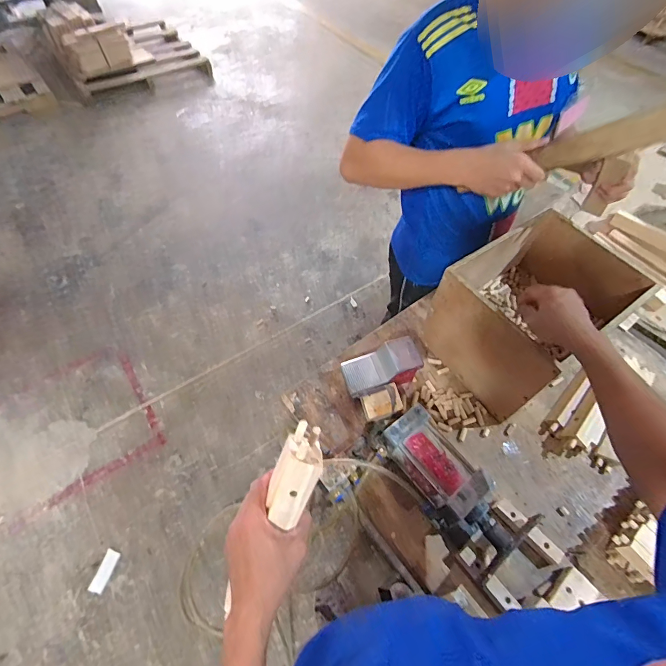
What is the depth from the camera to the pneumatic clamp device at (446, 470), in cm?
68.2
